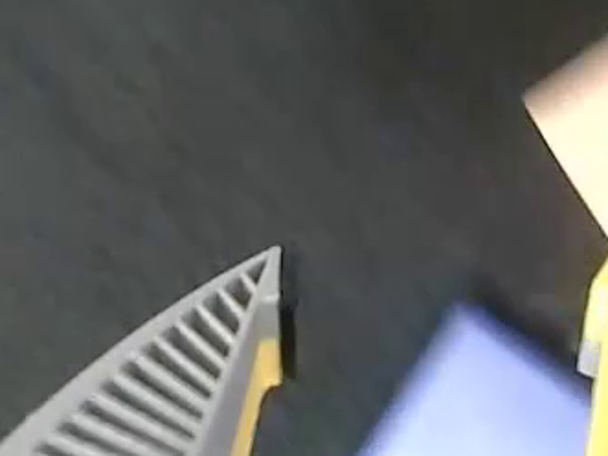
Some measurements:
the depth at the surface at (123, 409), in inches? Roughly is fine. Seen from the camera, the surface at (123, 409) lies at a depth of 4 inches.
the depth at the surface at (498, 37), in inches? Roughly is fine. Seen from the camera, the surface at (498, 37) lies at a depth of 6 inches.
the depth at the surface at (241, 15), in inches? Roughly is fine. Seen from the camera, the surface at (241, 15) lies at a depth of 6 inches.
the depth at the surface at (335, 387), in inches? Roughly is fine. Seen from the camera, the surface at (335, 387) lies at a depth of 7 inches.
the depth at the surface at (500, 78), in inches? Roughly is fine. Seen from the camera, the surface at (500, 78) lies at a depth of 6 inches.
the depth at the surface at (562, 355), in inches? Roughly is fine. Seen from the camera, the surface at (562, 355) lies at a depth of 6 inches.
